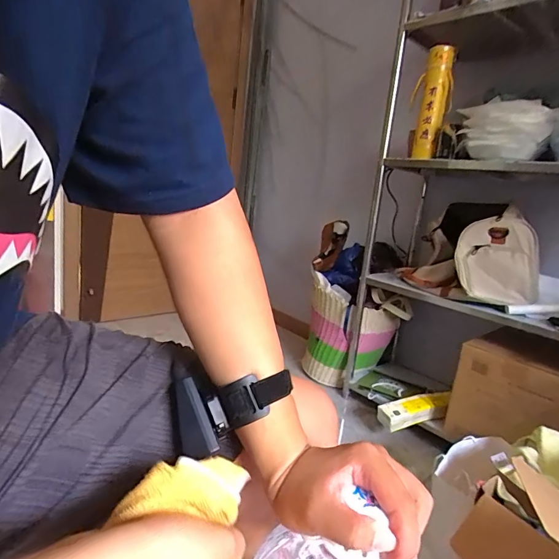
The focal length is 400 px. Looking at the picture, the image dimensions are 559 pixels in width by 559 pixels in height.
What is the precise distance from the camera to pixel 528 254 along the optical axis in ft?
3.452

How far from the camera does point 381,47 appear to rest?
1.266 metres

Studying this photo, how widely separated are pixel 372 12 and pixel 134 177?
1.305 m

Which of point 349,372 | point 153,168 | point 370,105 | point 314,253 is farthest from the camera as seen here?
point 314,253

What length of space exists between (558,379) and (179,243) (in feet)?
3.284

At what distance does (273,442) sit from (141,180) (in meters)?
0.229

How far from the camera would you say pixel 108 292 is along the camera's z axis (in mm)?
1813

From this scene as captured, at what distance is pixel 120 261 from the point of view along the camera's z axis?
1830 mm

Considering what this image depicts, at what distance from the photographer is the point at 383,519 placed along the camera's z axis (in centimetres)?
26.8

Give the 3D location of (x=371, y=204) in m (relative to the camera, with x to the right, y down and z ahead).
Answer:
(0.314, -0.254, 1.351)

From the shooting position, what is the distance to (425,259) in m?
1.460

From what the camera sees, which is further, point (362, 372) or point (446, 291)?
point (362, 372)

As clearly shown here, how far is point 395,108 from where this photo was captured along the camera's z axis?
1256mm

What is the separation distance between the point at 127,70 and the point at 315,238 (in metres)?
1.488

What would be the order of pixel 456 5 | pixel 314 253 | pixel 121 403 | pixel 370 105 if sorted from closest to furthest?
pixel 121 403
pixel 456 5
pixel 370 105
pixel 314 253

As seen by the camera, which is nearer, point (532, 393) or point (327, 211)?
point (532, 393)

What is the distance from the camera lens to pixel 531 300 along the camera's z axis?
106.7 cm

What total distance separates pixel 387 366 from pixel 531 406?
731mm

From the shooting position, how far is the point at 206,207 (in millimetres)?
331

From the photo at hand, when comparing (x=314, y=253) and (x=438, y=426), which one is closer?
(x=438, y=426)

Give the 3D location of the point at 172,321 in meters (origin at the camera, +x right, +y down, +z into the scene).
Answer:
(-0.458, 0.180, 1.700)

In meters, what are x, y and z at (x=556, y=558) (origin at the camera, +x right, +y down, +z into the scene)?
(0.384, 0.386, 0.550)

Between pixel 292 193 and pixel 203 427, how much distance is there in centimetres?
164.3
